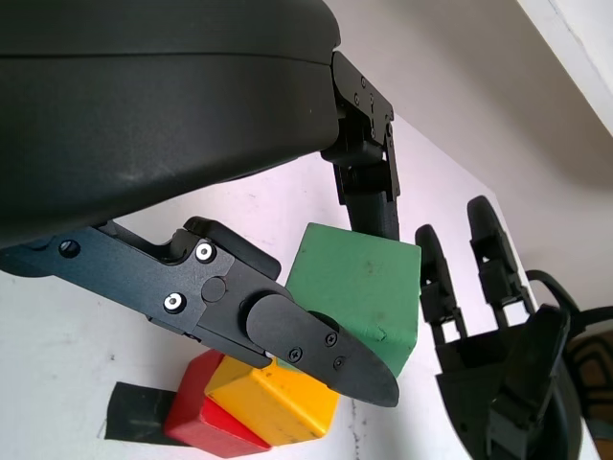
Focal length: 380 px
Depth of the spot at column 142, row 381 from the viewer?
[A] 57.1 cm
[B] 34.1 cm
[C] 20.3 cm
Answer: C
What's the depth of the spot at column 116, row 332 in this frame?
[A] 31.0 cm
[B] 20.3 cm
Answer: B
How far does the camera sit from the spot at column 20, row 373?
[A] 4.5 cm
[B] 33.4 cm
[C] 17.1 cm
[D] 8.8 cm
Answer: C
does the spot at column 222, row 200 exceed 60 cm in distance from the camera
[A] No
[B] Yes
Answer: A
